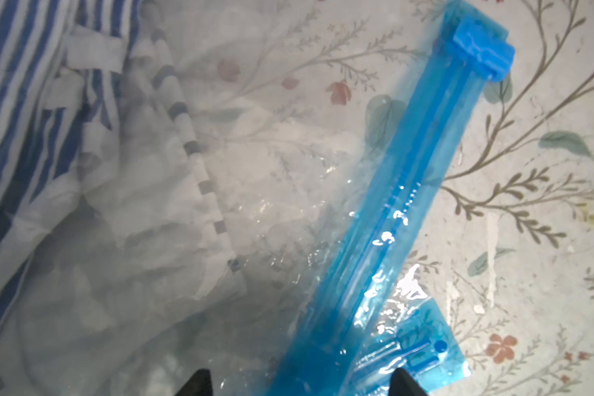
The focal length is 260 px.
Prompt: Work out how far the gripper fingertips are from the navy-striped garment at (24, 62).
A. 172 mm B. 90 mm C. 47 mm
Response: A

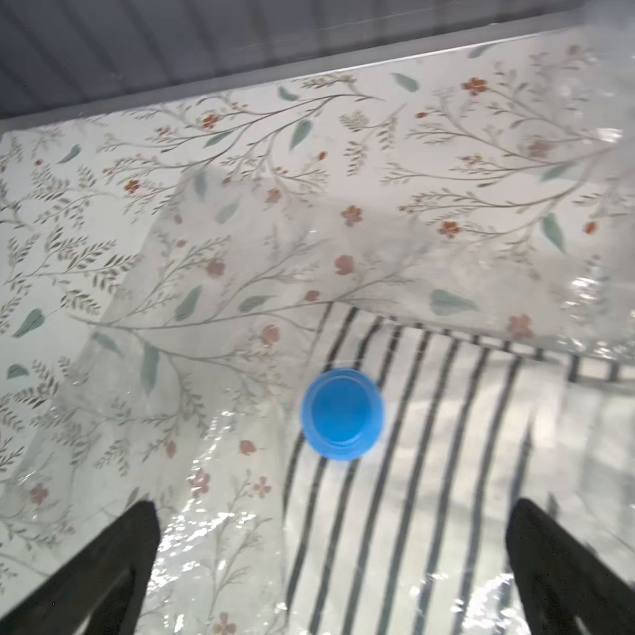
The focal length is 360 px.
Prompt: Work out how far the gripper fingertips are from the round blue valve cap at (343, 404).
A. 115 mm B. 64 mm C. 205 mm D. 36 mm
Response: A

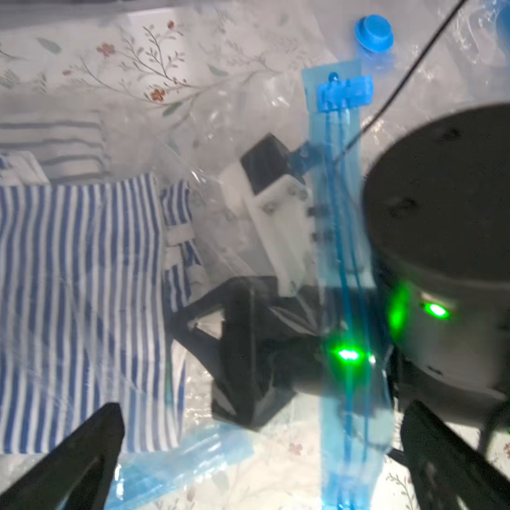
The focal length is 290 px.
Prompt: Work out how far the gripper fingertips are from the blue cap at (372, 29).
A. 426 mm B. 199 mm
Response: A

